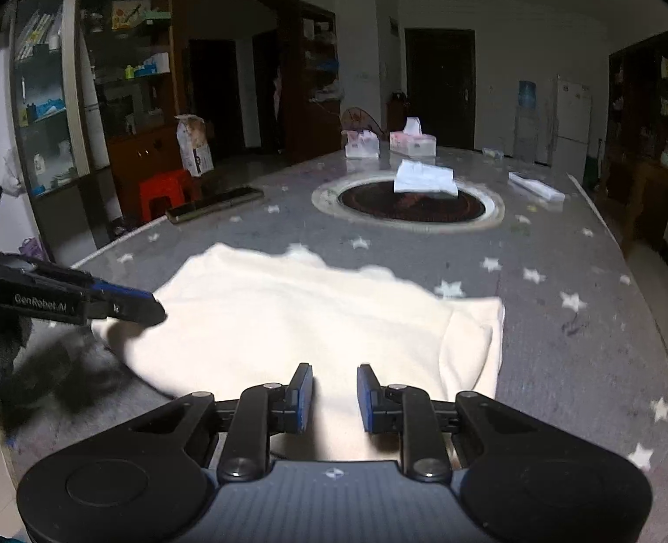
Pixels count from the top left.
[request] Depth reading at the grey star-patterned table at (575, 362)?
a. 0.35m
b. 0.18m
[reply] b.
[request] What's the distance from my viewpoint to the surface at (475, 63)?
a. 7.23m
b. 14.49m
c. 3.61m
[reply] c.
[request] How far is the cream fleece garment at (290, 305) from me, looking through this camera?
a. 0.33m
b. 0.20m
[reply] b.
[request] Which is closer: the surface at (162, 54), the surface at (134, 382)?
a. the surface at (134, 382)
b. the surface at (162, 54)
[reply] a.
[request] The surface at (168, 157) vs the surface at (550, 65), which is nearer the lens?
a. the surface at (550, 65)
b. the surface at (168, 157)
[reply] b.
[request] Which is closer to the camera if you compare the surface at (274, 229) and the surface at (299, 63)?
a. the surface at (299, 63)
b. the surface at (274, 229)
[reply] b.
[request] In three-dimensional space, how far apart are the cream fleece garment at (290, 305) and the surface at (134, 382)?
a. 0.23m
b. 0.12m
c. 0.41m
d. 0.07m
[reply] b.
